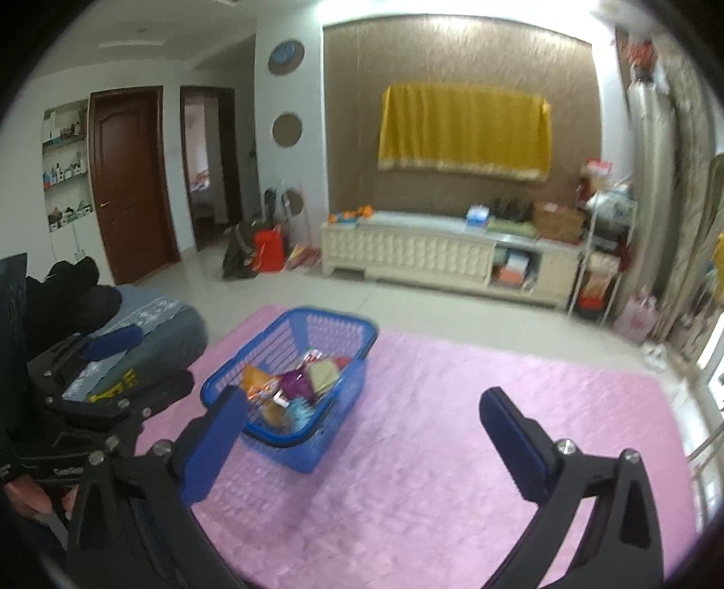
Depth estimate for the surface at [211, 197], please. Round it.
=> The camera is 315 cm from the surface at [211, 197].
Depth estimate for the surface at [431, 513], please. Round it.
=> The camera is 27 cm from the surface at [431, 513].
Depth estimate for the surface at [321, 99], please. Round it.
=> The camera is 155 cm from the surface at [321, 99].
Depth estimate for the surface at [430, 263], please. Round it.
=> The camera is 161 cm from the surface at [430, 263].
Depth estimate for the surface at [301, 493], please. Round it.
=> The camera is 29 cm from the surface at [301, 493].
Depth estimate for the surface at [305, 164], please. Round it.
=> The camera is 184 cm from the surface at [305, 164].
